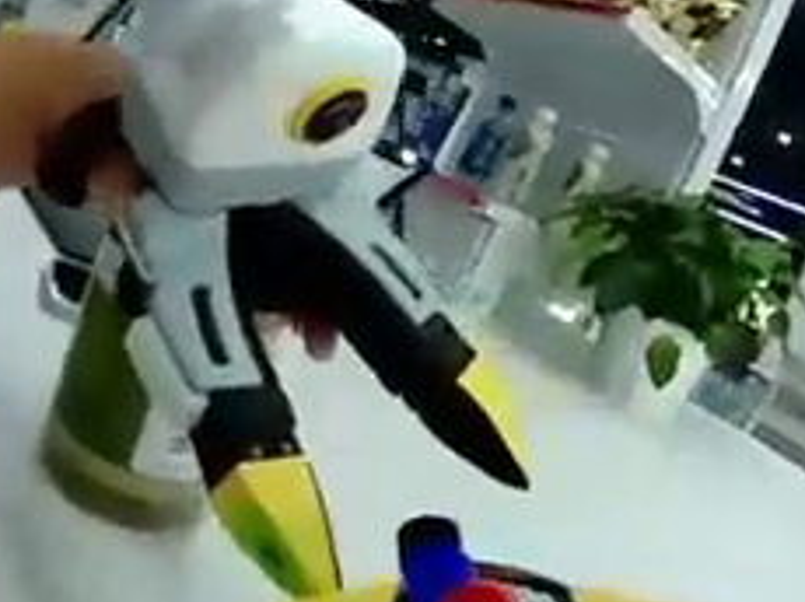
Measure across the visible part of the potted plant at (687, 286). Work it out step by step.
True size: about 28.7 cm
Opposite edges: (596, 312), (792, 257)
Size in pixels = sqrt((792 - 596)^2 + (312 - 257)^2) = 204 px
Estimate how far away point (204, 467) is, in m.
0.18
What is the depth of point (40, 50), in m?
0.25
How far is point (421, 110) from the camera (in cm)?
150.0
